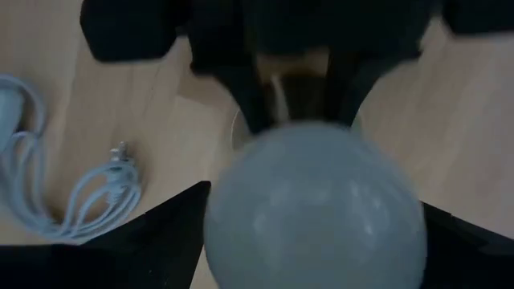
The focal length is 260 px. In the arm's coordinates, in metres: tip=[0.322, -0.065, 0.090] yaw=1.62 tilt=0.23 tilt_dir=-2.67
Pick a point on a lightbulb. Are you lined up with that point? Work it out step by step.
Lightbulb: at (315, 205)
Spot straight below the gripper: (284, 190)
Gap right in the image ≈ 0.007 m
Gap up in the image ≈ 0.010 m (measured in the arm's xy plane; from this camera angle, the point appears below the landing spot)
Image right, in the arm's axes = (cos(yaw), sin(yaw)) = (cos(1.62), sin(1.62)) = (-0.049, 0.999)
Image up, in the arm's axes = (-sin(yaw), cos(yaw)) = (-0.999, -0.049)
Move = gap right × image right + gap up × image up = 0.007 × (-0.049, 0.999) + 0.010 × (-0.999, -0.049) = (-0.010, 0.007) m
Target = tip + move = (0.322, -0.065) + (-0.010, 0.007) = (0.312, -0.058) m
Length of the move = √((-0.010)² + 0.007²) = 0.012 m
Lined up (within 0.02 m)? 0.012 < 0.02, so yes
